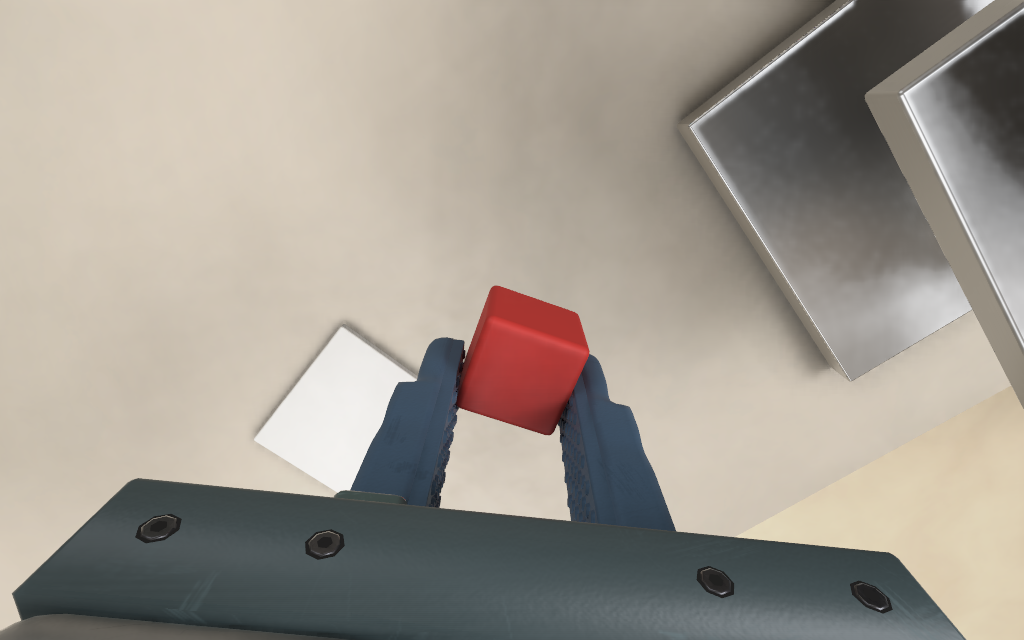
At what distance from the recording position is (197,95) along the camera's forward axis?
1.179ft

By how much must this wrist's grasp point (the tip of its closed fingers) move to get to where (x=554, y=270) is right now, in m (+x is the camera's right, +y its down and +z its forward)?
(0.033, -0.055, 0.240)

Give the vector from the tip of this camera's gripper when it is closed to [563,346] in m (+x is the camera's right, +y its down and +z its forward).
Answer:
(0.013, -0.010, -0.033)

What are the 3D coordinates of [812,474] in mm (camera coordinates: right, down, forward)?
(271, 139, 470)

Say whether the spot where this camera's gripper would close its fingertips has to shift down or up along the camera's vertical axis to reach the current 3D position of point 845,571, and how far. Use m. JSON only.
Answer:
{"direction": "down", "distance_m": 0.018}

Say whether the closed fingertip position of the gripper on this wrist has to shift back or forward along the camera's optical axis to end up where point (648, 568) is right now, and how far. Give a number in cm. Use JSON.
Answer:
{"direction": "back", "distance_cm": 9.5}

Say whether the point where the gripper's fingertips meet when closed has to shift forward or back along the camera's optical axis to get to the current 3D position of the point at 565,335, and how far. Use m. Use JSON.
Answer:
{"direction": "back", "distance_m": 0.029}

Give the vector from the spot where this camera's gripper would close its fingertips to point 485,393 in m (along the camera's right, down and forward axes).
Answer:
(-0.007, 0.002, -0.028)

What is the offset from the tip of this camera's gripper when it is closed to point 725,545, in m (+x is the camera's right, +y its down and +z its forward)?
(0.030, 0.015, -0.089)

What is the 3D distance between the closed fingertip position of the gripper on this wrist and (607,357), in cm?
27.8

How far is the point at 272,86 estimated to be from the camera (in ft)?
1.171

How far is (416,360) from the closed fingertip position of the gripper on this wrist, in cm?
28.0

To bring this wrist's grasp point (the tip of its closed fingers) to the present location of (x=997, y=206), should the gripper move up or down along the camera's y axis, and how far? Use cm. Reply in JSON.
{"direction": "up", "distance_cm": 5.7}

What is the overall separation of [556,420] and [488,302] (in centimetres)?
3.6

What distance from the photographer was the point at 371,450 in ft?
0.342

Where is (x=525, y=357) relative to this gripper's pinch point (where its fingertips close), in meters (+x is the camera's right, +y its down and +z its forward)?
(0.003, -0.007, -0.032)

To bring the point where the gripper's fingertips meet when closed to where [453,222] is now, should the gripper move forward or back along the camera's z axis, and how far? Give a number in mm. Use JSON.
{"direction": "forward", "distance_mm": 227}

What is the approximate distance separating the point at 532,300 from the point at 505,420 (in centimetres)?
3.5

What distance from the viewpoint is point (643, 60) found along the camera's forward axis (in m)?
0.350

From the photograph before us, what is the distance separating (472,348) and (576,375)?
0.029 meters
